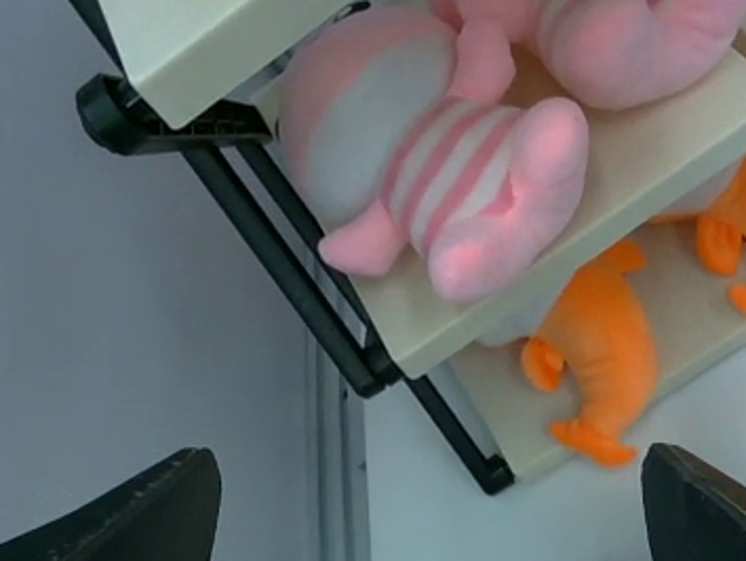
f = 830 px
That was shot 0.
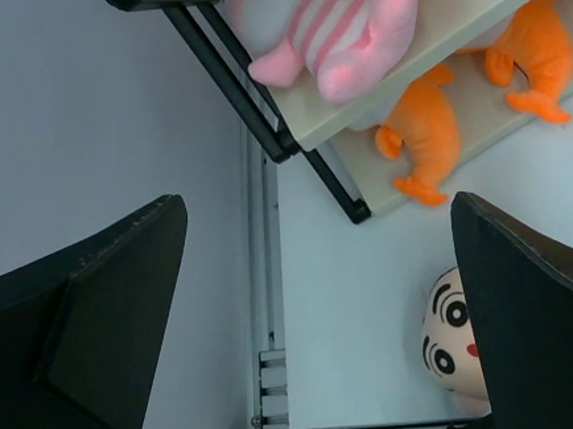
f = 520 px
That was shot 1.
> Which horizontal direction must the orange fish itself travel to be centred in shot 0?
left
